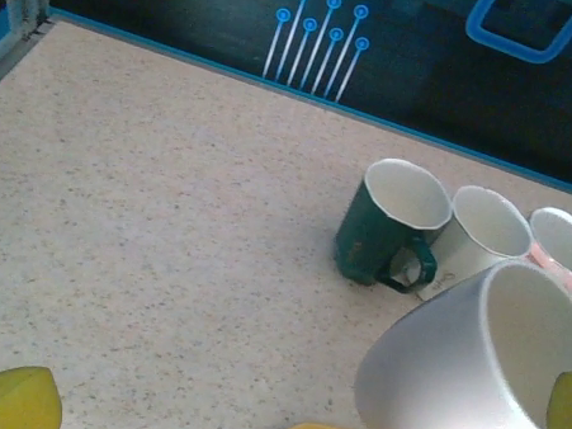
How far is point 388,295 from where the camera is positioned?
0.500m

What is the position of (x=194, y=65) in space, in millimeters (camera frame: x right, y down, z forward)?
(-125, -205, 681)

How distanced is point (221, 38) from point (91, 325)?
0.436 metres

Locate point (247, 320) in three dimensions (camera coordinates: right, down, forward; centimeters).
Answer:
(-3.3, 9.3, 43.4)

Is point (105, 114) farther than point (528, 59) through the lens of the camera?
No

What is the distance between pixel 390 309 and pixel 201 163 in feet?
0.828

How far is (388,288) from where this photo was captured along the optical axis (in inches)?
19.86

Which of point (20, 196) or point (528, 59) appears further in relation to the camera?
point (528, 59)

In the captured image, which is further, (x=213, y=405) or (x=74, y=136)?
(x=74, y=136)

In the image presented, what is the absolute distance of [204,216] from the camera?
494 mm

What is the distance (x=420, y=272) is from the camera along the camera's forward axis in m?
0.408

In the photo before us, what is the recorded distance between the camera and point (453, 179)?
2.182ft

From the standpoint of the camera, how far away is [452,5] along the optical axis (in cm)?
60.7

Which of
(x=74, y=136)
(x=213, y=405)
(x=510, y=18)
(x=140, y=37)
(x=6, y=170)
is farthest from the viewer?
(x=140, y=37)

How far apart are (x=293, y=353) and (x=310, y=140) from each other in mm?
293

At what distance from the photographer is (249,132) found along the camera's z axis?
60.0 cm

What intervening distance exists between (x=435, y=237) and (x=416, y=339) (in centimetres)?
22.8

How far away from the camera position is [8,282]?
392mm

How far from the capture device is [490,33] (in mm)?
625

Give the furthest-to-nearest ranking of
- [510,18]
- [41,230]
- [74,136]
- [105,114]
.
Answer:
1. [510,18]
2. [105,114]
3. [74,136]
4. [41,230]

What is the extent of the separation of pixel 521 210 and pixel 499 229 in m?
0.233

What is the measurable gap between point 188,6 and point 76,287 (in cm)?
41.1

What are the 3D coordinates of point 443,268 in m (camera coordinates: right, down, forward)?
(0.147, 0.050, 0.458)
